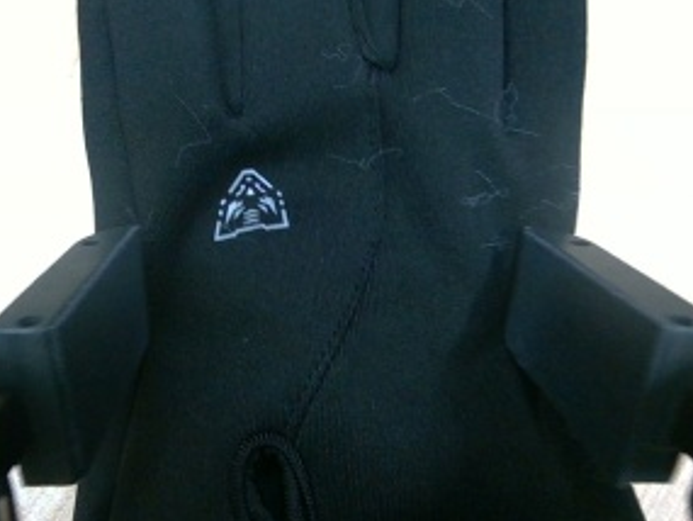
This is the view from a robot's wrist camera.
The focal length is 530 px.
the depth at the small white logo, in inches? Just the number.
4.0
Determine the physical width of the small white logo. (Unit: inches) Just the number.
0.5
